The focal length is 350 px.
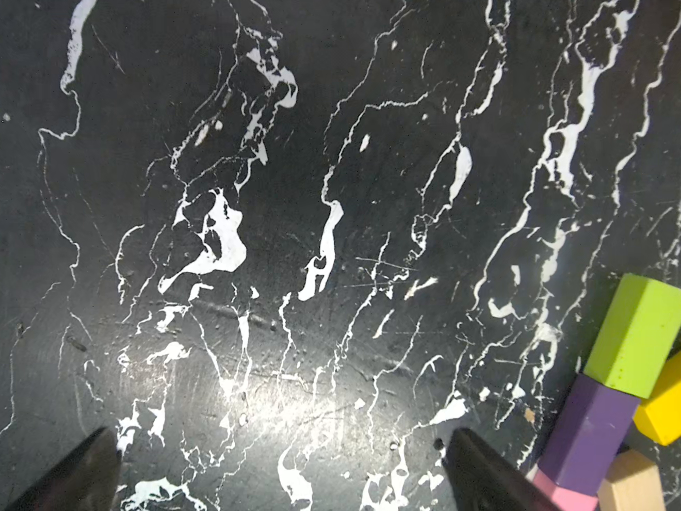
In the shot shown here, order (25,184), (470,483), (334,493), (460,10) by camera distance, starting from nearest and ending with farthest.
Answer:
(470,483)
(25,184)
(460,10)
(334,493)

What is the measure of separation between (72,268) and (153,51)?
108 mm

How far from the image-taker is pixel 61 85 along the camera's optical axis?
0.475 ft

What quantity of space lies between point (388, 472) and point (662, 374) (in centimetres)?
17.3

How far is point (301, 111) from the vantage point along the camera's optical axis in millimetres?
172

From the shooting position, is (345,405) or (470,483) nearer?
(470,483)

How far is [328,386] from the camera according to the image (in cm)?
19.7

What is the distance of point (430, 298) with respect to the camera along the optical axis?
20.3 centimetres

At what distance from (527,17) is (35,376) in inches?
12.12

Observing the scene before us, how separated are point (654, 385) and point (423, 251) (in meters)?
0.152

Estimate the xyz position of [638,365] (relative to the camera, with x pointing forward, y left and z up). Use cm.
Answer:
(22.1, -16.3, -5.7)

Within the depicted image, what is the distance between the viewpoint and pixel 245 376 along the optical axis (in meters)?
0.185

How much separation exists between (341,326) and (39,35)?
0.198 metres

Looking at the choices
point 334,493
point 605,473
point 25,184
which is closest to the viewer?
point 25,184

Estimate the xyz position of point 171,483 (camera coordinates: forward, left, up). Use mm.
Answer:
(184, 96, -121)

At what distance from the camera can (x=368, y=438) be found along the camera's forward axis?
8.17 inches

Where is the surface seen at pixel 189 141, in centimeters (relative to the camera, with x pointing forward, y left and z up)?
(16.2, 7.6, 5.3)

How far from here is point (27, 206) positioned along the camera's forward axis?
14.8 cm

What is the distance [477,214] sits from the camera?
202 mm

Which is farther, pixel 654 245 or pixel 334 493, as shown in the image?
pixel 654 245

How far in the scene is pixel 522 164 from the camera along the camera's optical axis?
0.668 feet

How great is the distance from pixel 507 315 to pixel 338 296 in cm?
10.0
